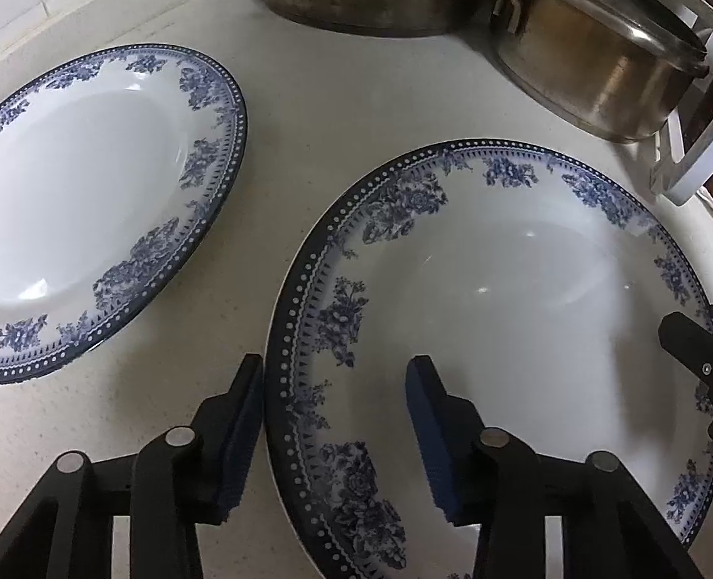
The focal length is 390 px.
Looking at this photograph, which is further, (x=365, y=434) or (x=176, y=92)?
(x=176, y=92)

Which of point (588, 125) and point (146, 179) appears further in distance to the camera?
point (588, 125)

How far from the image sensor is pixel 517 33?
0.611 ft

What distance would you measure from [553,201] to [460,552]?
152mm

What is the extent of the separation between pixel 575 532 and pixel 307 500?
0.231 ft

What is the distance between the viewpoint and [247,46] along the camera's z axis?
20.6 centimetres

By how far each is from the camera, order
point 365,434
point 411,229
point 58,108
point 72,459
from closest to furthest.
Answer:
1. point 72,459
2. point 365,434
3. point 411,229
4. point 58,108

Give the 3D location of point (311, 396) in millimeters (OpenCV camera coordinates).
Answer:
(-13, 32, 111)

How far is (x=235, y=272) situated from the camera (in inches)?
5.49

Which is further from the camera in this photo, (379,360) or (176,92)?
(176,92)

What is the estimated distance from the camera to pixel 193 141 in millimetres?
155

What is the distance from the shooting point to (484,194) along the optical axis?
0.518ft

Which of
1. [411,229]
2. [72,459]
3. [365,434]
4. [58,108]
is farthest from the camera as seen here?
[58,108]

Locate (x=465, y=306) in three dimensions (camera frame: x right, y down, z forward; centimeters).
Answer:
(4.1, 0.7, 14.2)

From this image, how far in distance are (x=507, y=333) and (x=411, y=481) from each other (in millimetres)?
66

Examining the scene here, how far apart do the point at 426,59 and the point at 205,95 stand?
0.465 feet

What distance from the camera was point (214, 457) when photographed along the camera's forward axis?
73 mm

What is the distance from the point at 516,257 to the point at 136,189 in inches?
6.71

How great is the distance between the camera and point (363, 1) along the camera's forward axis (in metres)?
0.20

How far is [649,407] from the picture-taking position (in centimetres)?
12.9

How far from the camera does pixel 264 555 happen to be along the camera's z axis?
0.10 meters

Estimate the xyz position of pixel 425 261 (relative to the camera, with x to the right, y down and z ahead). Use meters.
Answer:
(0.026, -0.010, 0.145)

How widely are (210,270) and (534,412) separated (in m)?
0.13
